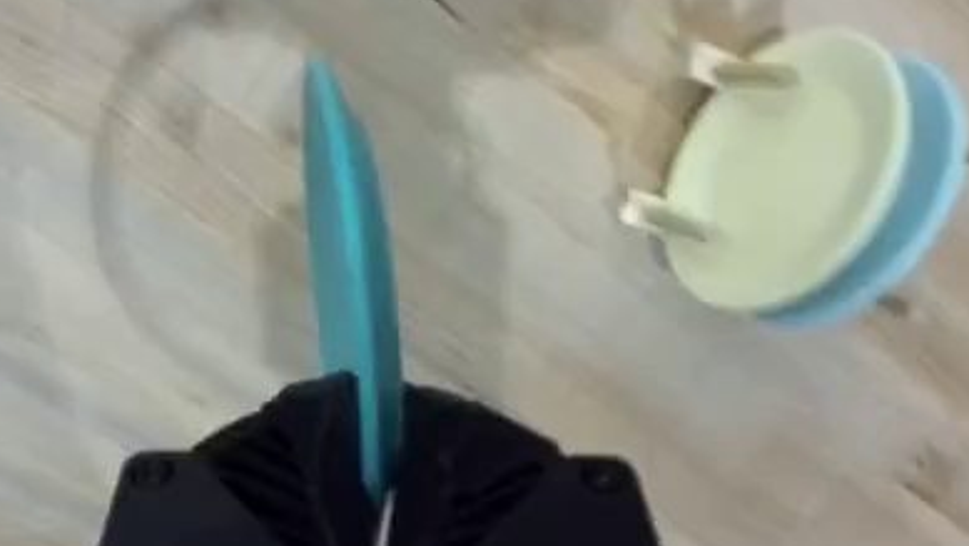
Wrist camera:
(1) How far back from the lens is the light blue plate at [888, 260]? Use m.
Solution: Looks like 0.324 meters.
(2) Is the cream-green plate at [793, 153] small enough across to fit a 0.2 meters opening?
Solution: yes
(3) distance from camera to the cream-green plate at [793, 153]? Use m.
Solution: 0.351 meters.
